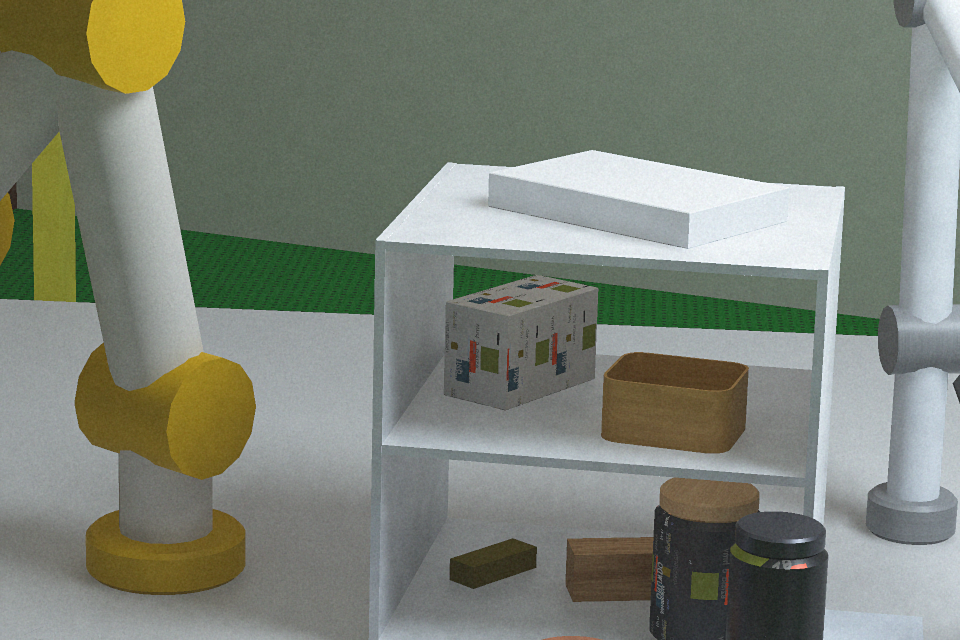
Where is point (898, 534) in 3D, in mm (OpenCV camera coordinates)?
(359, 184, 2295)

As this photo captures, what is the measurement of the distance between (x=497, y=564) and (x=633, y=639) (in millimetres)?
159

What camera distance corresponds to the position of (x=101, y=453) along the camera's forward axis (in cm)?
248.2

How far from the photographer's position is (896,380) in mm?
2291

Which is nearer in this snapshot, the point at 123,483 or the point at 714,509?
the point at 714,509

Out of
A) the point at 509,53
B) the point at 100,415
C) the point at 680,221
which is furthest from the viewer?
the point at 509,53

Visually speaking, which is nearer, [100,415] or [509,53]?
[100,415]

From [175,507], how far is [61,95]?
352 millimetres

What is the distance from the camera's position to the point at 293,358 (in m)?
2.807

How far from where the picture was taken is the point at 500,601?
2120 millimetres

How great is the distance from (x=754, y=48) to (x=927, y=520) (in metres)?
3.201

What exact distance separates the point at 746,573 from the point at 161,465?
0.515 meters

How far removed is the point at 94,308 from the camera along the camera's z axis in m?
2.981

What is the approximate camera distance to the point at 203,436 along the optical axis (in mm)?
2121

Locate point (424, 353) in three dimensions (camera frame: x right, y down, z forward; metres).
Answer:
(-0.045, 0.027, 2.144)

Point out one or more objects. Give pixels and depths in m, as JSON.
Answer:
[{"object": "tray", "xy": [674, 402], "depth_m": 1.992}]

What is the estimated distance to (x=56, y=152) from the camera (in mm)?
3294

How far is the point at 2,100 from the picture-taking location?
6.643ft
